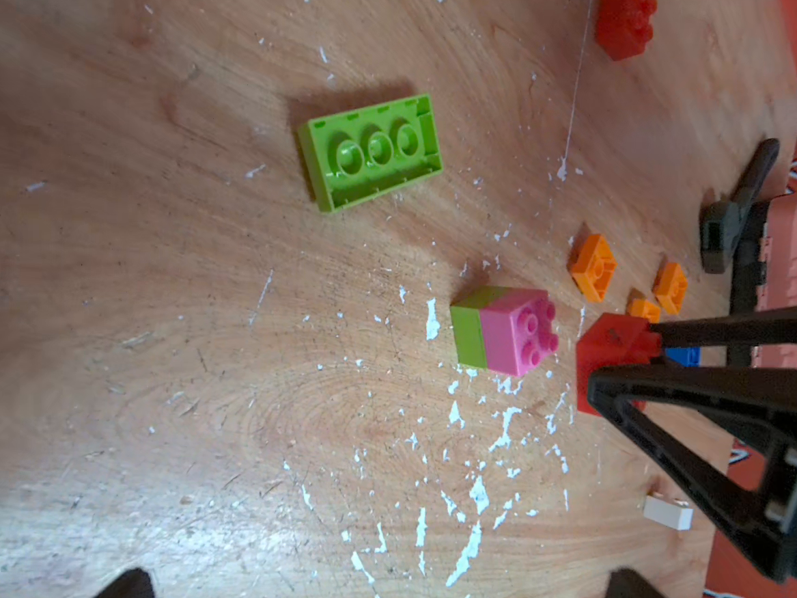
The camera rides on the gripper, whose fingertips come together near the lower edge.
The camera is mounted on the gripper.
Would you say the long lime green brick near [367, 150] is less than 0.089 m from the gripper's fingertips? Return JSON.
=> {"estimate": false}
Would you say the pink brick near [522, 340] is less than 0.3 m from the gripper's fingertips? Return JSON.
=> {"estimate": true}
